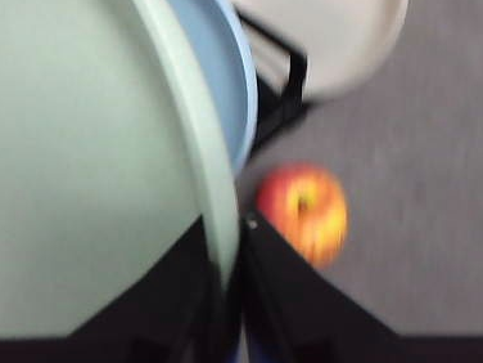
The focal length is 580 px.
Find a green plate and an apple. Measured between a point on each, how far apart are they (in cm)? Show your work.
Green plate: at (39, 151), depth ≈ 17.6 cm
Apple: at (302, 200), depth ≈ 41.0 cm
Gap across the image ≈ 12.0 cm
Depth gap = 41.0 - 17.6 = 23.4 cm
Straight-line distance = sqrt(gap across the image^2 + depth gap^2) = sqrt(12.0^2 + 23.4^2) = 26.3 cm
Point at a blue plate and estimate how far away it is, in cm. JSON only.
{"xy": [208, 17], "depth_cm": 39.6}
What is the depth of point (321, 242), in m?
0.40
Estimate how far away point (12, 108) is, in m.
0.18
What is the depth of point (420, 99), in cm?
53.6
